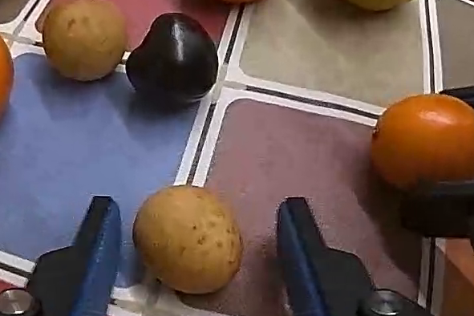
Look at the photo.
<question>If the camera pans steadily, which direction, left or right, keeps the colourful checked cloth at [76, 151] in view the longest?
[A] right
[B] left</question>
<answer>[B] left</answer>
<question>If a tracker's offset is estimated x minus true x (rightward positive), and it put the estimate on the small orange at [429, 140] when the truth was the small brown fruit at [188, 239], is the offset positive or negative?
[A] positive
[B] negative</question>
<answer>[A] positive</answer>
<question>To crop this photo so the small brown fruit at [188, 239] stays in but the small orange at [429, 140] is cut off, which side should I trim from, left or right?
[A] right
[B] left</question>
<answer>[A] right</answer>
